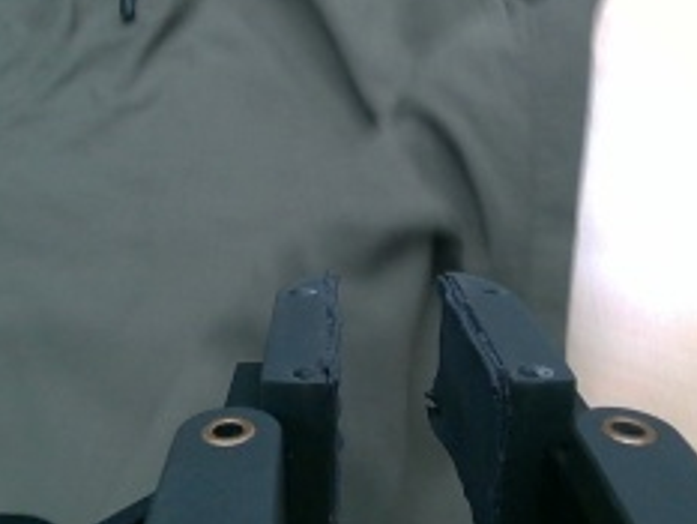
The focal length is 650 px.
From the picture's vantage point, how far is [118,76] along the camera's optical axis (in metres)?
0.276

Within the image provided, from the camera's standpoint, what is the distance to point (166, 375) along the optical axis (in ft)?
0.611

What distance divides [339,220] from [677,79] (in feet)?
0.481

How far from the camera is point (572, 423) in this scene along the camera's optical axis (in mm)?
75

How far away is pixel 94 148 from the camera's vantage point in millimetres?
243

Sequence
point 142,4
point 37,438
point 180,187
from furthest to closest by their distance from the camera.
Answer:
1. point 142,4
2. point 180,187
3. point 37,438

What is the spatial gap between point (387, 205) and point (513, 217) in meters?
0.042

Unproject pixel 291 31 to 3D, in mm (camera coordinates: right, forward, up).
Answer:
(-25, 292, 102)

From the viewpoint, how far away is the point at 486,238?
21.2cm

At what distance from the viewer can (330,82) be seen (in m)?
0.269

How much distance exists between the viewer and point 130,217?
0.707 ft

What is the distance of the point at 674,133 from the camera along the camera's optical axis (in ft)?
0.776

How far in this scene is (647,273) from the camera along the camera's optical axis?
0.195 metres

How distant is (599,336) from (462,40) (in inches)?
5.91

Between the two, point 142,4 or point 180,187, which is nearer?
point 180,187

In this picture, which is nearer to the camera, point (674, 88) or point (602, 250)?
point (602, 250)

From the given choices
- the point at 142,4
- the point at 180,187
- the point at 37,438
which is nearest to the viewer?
the point at 37,438

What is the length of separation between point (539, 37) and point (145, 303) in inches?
7.69

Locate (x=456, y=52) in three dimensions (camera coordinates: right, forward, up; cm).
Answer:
(4.4, 27.2, 8.6)

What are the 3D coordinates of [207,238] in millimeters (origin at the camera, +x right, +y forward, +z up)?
(-47, 218, 8)

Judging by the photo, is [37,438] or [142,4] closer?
[37,438]

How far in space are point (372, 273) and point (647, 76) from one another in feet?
0.473
